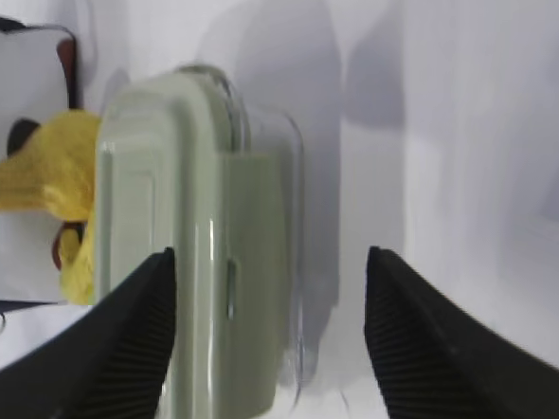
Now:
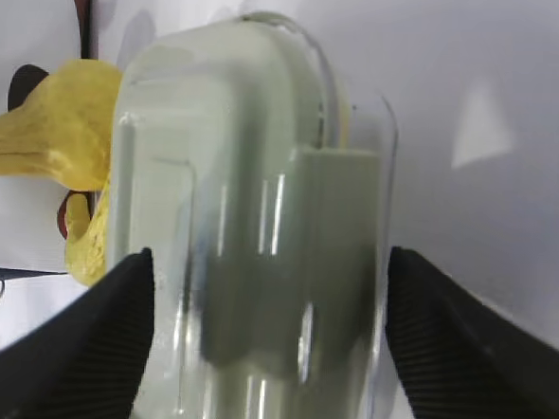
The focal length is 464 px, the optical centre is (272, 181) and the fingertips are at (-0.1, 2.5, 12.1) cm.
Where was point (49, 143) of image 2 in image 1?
[44, 180]
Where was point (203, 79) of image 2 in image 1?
[155, 112]
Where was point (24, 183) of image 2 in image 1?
[23, 218]
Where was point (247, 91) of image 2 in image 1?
[183, 118]
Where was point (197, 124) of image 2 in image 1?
[153, 145]
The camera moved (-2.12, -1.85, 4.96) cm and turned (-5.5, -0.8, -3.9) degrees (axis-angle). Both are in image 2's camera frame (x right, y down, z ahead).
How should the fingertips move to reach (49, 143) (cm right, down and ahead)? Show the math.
Same point in image 1: (44, 180)
Lens distortion: small
Without the rotation = (44, 180) rotated by (5.5, 0.8, 3.9) degrees = (53, 120)
Disparity in y = 120 − 143 = -23 px
Pixels from centre = 120 − 181 = -61 px
Depth = (focal length × move down − pixels from centre × move ahead) / disparity = (464 × (-1.85) − (-61) × 4.96) / (-23) = (-858.4 − (-302.56)) / (-23) = -555.84 / (-23) = 24.2 cm
Right of the camera ≈ -11.4 cm
Down from the camera ≈ -2.0 cm
From the fingertips = (right, down, depth) − fingertips = (-11.4, -2.0, 24.2) − (-0.1, 2.5, 12.1) = (-11.3, -4.5, 12.1) cm
Is that point where the fingertips would close? no
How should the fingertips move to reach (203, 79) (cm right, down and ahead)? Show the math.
Same point in image 1: (155, 112)
Lens distortion: small
Without the rotation = (155, 112) rotated by (5.5, 0.8, 3.9) degrees = (166, 58)
Disparity in x = 166 − 203 = -37 px
Pixels from centre = 166 − 272 = -106 px
Depth = (focal length × move right − pixels from centre × move ahead) / disparity = (464 × (-2.12) − (-106) × 4.96) / (-37) = (-983.68 − (-525.76)) / (-37) = -457.92 / (-37) = 12.4 cm
Right of the camera = (x − centre x) × depth / focal length = (203 − 272) × 12.4 / 464 = -1.8 cm
Down from the camera = (y − centre y) × depth / focal length = (79 − 181) × 12.4 / 464 = -2.7 cm
From the fingertips = (right, down, depth) − fingertips = (-1.8, -2.7, 12.4) − (-0.1, 2.5, 12.1) = (-1.7, -5.2, 0.3) cm
Is that point where the fingertips would close? no
